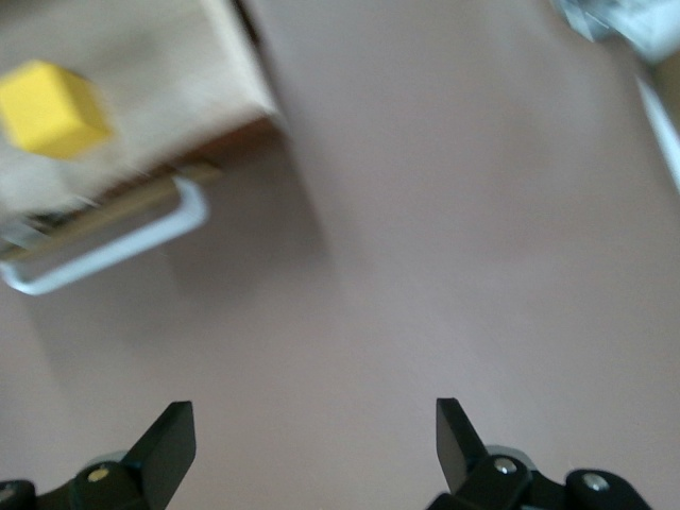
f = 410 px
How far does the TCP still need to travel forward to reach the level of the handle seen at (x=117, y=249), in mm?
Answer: 162 mm
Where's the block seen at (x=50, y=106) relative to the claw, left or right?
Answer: Left
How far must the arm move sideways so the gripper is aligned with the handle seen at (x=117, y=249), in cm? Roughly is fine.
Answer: Left 16 cm
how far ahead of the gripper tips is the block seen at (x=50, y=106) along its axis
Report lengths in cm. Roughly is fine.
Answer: 13 cm
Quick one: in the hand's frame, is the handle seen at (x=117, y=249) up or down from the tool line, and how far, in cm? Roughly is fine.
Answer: Up 5 cm
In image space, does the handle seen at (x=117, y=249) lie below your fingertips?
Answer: No
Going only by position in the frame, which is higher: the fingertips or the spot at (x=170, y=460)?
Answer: The fingertips
